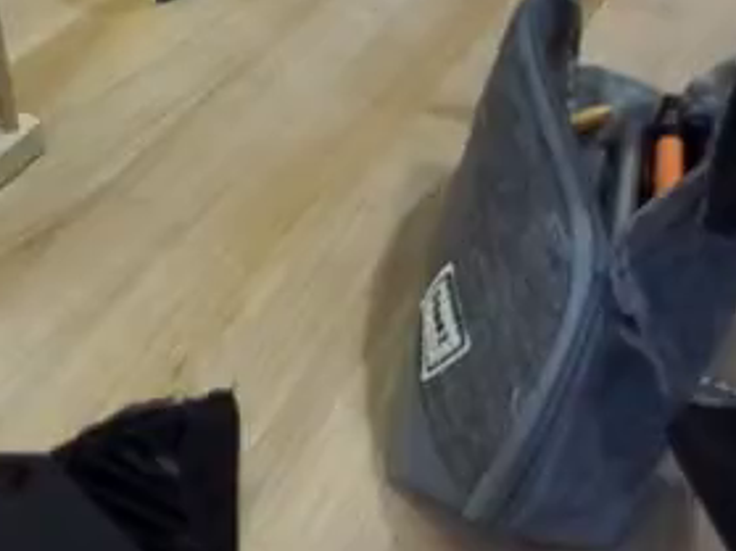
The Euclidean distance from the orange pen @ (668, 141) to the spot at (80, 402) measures 10 inches.
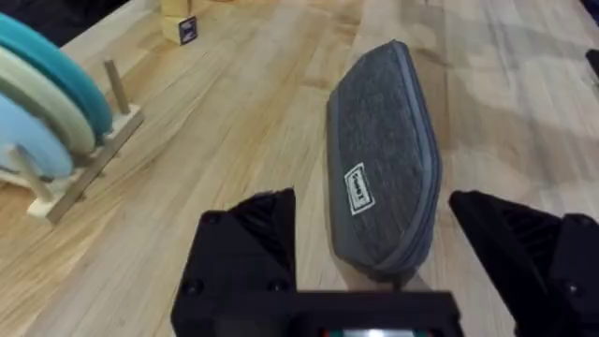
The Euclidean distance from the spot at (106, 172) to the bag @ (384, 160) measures 9 inches.
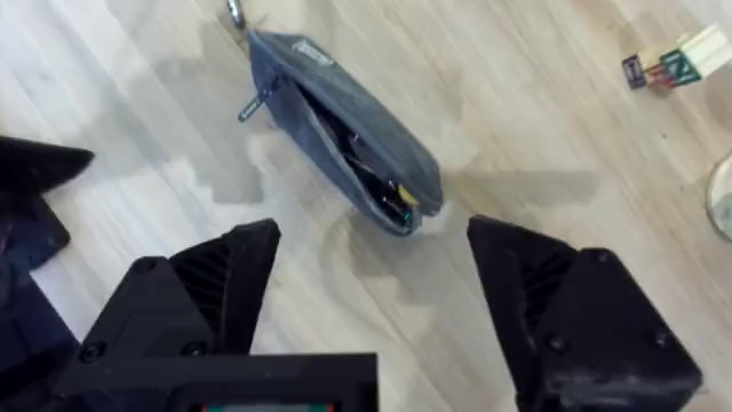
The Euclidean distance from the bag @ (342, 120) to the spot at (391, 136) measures 2 inches.
